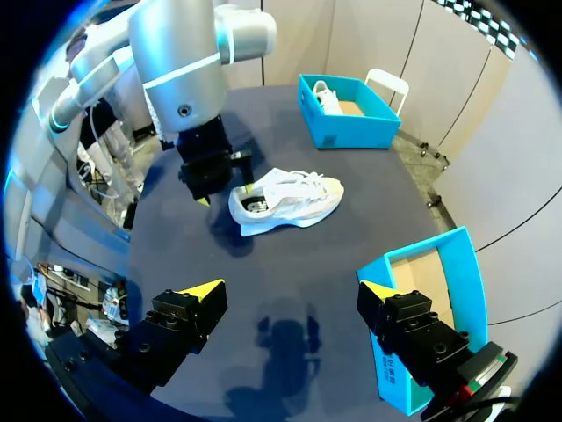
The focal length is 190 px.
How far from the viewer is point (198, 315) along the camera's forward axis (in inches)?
2.76

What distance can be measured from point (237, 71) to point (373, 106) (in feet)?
4.989

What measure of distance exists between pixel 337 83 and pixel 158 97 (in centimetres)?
82.0

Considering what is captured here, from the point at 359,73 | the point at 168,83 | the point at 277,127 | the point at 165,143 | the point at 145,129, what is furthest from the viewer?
the point at 145,129

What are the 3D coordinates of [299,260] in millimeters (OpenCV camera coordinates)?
(14, 103, 424)

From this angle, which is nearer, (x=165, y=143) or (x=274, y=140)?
(x=165, y=143)

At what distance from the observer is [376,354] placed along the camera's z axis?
1.016 ft

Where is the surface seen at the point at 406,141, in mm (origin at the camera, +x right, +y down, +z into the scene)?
(1434, -941, 1886)

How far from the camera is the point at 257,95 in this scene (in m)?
0.775

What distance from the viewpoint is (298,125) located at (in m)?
0.656

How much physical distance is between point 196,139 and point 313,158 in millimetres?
426

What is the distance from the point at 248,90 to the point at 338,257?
3.013 feet

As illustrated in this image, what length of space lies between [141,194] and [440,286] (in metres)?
1.010

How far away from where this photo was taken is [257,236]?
1.460 ft

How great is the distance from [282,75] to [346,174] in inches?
63.54

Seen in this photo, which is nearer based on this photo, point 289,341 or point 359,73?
point 289,341

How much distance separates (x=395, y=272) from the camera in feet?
1.349

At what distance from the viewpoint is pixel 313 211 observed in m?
0.436

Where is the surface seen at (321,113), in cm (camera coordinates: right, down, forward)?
(8.6, -30.5, 48.6)

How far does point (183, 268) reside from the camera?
39.4cm

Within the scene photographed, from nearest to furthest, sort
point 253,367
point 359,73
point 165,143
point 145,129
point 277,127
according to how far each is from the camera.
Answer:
point 165,143, point 253,367, point 277,127, point 359,73, point 145,129

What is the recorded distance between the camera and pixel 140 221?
441 millimetres

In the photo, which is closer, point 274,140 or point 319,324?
point 319,324
